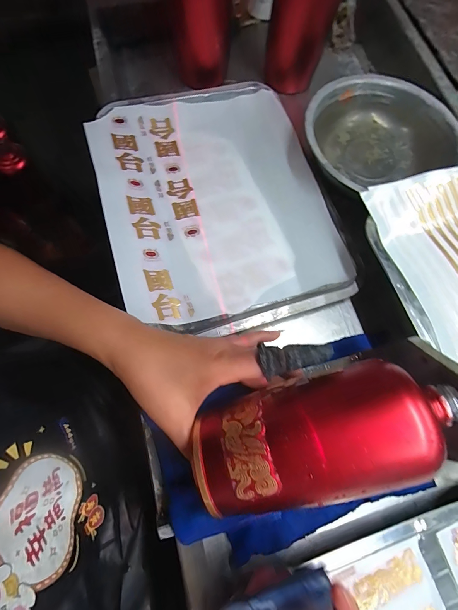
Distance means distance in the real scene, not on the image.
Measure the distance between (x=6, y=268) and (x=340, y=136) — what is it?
0.433 m

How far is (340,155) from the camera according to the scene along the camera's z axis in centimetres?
39.9

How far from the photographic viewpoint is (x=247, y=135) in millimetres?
401

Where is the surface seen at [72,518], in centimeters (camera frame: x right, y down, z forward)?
(-13.4, 18.3, 24.8)

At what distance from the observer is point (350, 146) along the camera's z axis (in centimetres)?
40.4

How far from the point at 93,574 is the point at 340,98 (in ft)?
1.989

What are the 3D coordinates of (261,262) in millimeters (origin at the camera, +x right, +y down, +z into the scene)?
(39, -52, 353)

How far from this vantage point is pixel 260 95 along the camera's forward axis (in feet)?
1.354

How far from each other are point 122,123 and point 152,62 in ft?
0.505

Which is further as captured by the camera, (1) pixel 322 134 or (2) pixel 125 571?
(1) pixel 322 134

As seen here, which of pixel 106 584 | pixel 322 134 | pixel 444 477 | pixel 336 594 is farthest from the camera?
pixel 322 134

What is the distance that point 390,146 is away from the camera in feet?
1.338

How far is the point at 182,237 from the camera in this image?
35.5 centimetres

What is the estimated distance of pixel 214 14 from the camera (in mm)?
397

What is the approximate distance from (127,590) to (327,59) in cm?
79.8

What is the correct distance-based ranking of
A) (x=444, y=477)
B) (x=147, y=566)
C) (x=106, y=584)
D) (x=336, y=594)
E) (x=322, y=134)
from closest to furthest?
(x=336, y=594) < (x=106, y=584) < (x=444, y=477) < (x=147, y=566) < (x=322, y=134)

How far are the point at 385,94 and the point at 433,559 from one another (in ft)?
1.758

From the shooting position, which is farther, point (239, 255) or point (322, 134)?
point (322, 134)

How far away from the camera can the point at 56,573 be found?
209 millimetres

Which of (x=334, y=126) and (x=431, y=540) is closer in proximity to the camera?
(x=431, y=540)

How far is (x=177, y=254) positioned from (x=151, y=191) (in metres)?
0.094

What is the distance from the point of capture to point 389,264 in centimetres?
29.8

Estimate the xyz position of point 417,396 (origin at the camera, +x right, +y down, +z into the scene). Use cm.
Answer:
(12.7, 6.2, 19.4)
